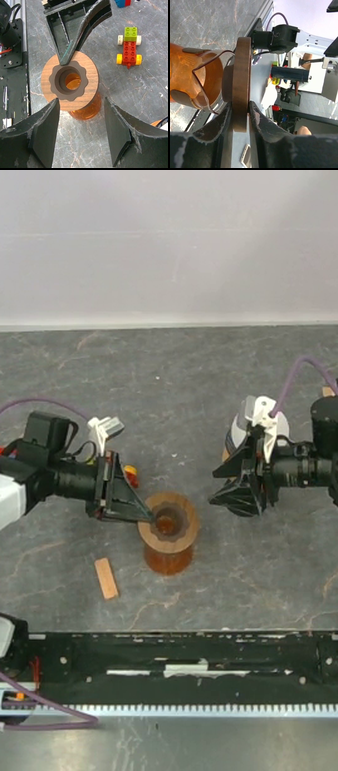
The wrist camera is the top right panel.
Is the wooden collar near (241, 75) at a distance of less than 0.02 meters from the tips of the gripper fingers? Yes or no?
no
